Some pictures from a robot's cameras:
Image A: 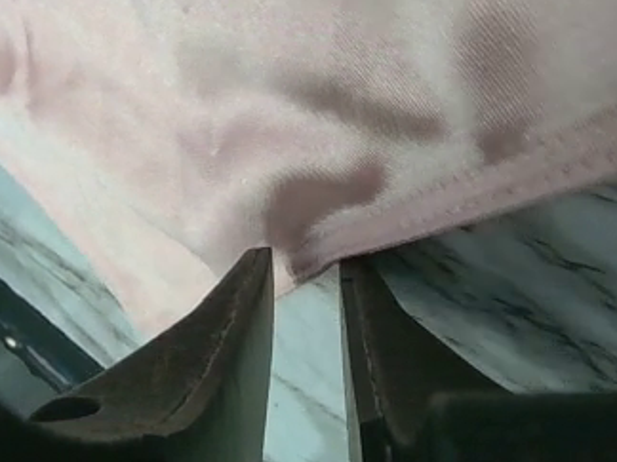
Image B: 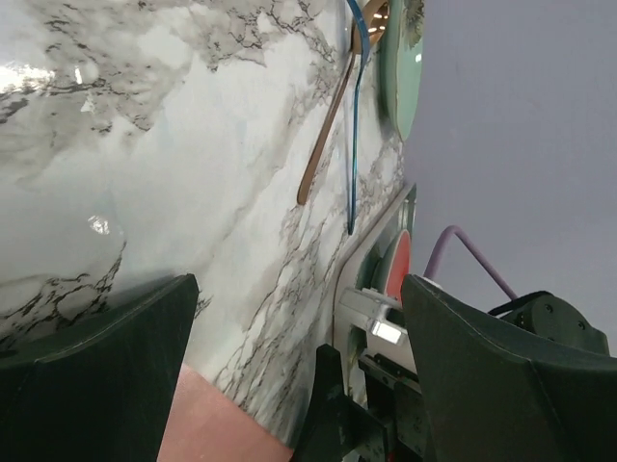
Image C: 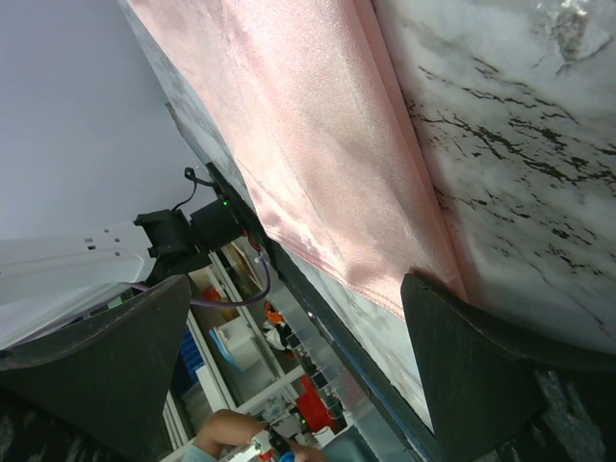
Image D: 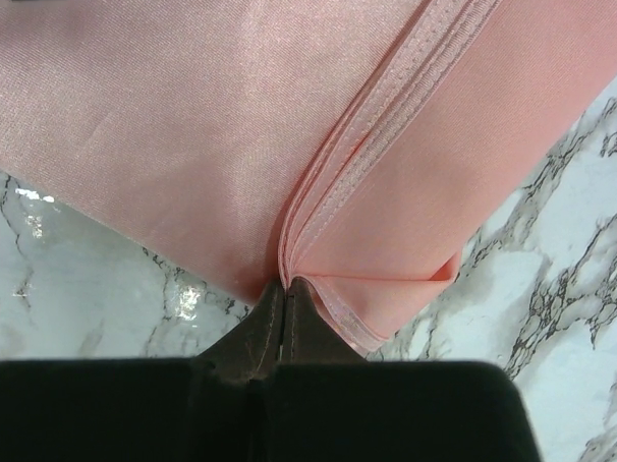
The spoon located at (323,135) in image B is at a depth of 27.8 centimeters.
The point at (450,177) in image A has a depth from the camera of 11.1 centimeters.
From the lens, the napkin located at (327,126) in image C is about 13.3 centimeters away.
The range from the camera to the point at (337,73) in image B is 29.0 centimeters.
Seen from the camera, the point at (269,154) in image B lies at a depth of 20.7 centimeters.
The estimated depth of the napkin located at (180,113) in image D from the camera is 12.2 centimeters.
